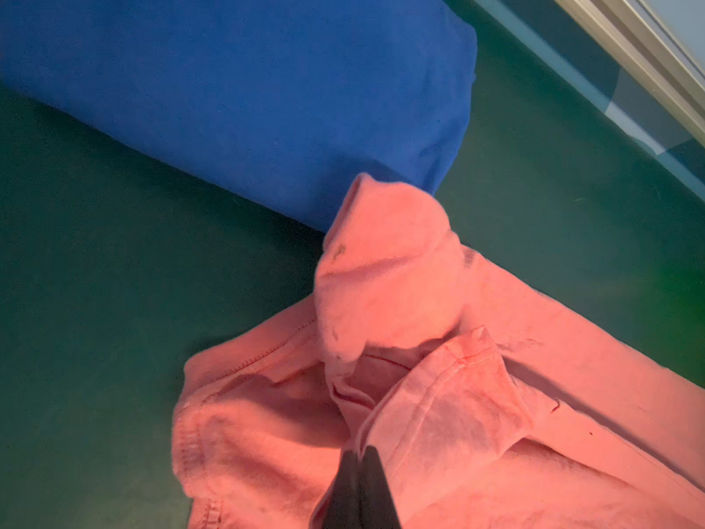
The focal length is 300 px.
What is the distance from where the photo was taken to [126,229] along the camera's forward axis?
17.0 cm

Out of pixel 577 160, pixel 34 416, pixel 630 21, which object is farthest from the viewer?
pixel 577 160

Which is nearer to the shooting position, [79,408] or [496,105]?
[79,408]

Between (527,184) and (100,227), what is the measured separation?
13.77 inches

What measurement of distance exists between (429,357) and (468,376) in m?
0.030

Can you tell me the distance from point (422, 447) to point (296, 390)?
0.078m

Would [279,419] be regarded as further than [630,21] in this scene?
No

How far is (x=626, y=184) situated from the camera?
0.378m

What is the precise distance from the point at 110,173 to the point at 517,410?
0.276 metres

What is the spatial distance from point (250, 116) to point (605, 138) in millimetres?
434

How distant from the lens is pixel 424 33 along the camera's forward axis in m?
0.210

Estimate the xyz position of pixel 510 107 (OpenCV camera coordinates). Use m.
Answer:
(0.165, -0.151, 0.312)

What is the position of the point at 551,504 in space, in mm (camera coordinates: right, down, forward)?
(175, 197, 245)

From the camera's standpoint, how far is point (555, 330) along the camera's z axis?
283mm

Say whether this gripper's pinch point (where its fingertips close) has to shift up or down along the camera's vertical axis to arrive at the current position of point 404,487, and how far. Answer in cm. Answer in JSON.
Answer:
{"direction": "down", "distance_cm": 4.5}

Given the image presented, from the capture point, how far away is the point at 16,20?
0.132 meters

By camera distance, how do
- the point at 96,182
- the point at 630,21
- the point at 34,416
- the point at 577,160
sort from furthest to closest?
the point at 577,160 > the point at 630,21 > the point at 96,182 > the point at 34,416

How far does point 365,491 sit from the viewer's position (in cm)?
7.0

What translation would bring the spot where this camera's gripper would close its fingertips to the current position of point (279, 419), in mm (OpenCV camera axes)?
(-43, 26, 73)

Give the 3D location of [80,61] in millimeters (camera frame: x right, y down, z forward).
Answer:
(-121, -84, 140)

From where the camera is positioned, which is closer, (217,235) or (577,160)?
(217,235)

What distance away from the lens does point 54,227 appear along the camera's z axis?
0.159m

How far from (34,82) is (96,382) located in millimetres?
133

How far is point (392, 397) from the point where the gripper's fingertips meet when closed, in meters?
0.064

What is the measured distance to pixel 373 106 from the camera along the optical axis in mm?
190

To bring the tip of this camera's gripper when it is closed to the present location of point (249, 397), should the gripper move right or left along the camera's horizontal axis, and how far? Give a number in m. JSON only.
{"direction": "left", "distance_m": 0.059}

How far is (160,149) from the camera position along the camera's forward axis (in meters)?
0.156
